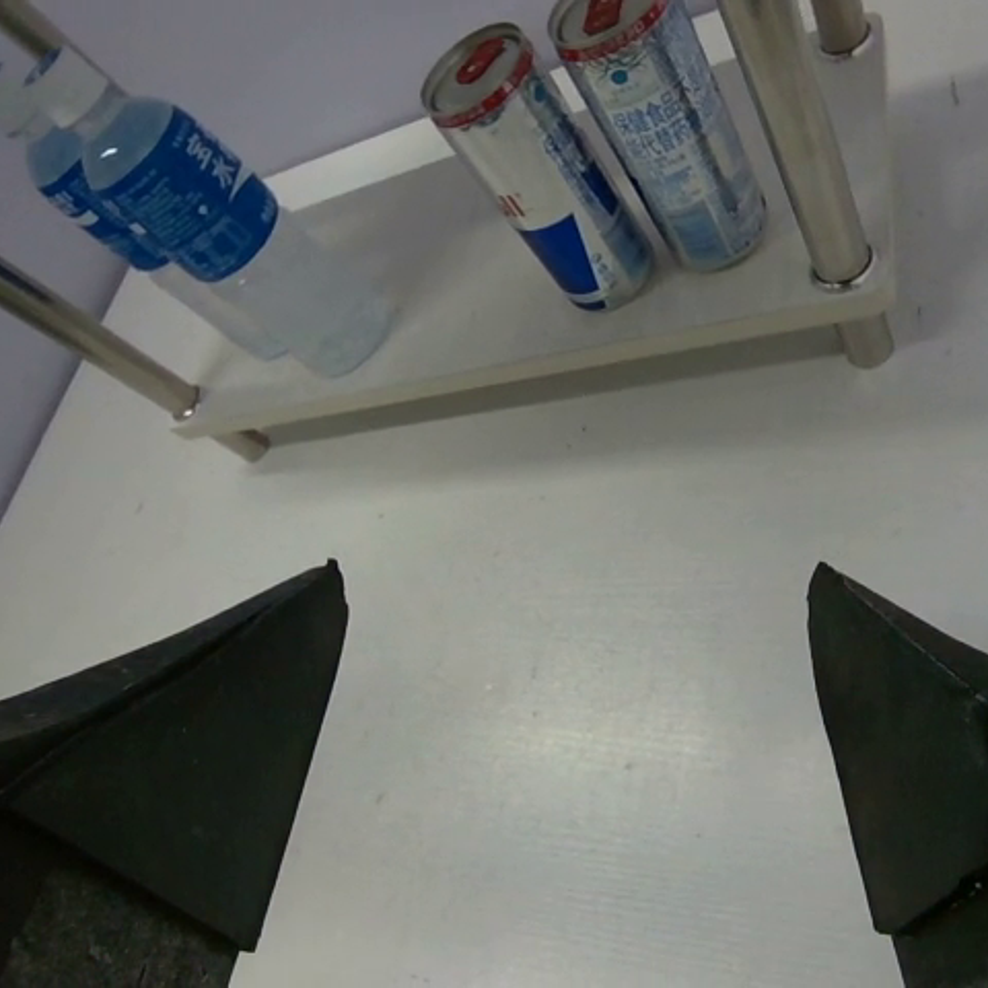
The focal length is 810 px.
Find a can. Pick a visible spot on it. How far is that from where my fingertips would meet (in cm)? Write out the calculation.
Where the fingertips would meet: at (572, 590), depth ≈ 14.9 cm
Can: at (499, 112), depth ≈ 32.5 cm
Ahead = object depth - fingertip depth = 32.5 - 14.9 = 17.6 cm
Right of the fingertips ≈ -3.6 cm
Down from the fingertips ≈ -17.1 cm
Total distance = √(ahead² + right² + down²) = √(17.6² + (-3.6)² + (-17.1)²) = 24.8 cm
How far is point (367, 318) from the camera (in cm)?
49.4
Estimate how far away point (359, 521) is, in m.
0.536
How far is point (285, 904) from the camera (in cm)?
42.8
